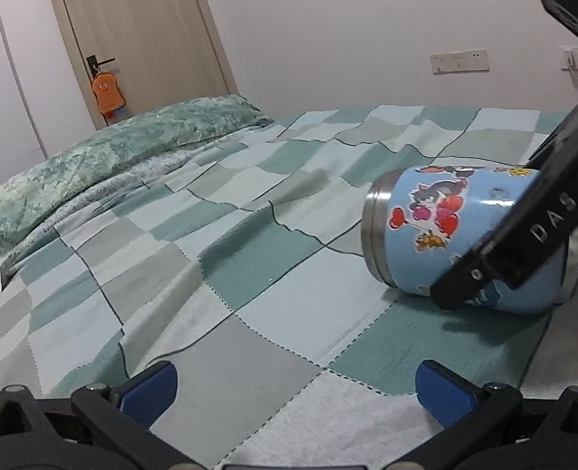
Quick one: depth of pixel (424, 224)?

0.6 feet

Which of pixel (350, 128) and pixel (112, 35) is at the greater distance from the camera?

pixel (112, 35)

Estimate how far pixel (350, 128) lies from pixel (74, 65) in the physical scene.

5.4 feet

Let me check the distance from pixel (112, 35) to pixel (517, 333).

7.0 feet

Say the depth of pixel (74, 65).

5.0 feet

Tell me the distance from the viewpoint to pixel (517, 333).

0.5 feet

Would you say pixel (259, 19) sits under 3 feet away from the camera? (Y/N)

N

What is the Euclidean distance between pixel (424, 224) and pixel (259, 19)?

6.7 feet

